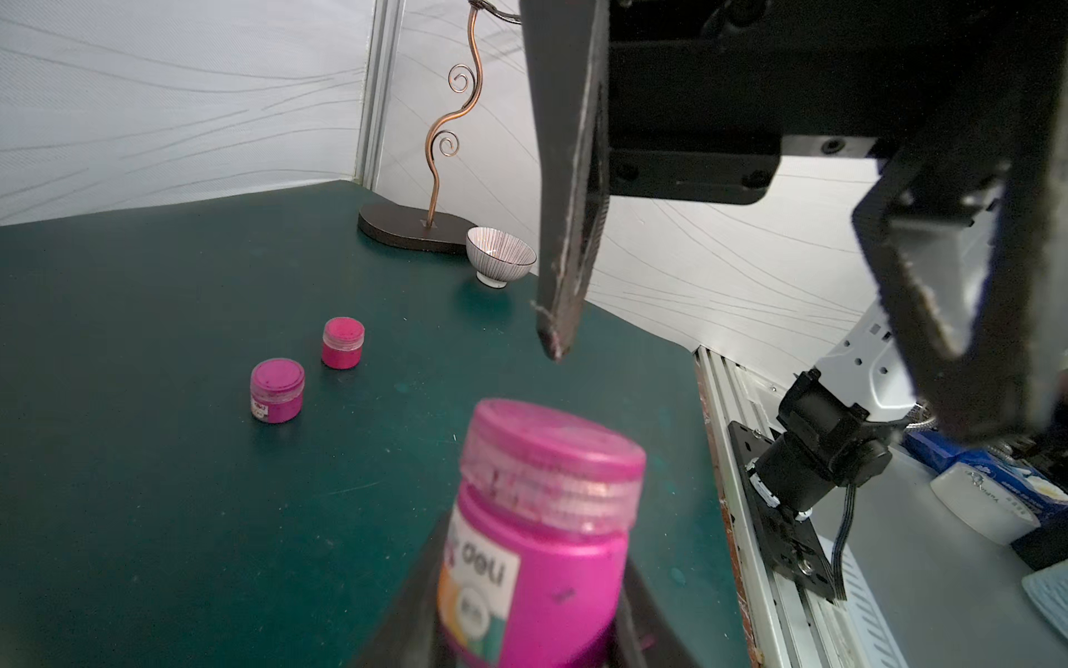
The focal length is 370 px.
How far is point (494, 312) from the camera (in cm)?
52.1
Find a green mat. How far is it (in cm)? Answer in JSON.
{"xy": [143, 491], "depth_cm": 21.8}
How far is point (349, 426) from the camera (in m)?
0.301
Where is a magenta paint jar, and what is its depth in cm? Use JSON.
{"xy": [548, 579], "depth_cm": 6.0}
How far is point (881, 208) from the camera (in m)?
0.092
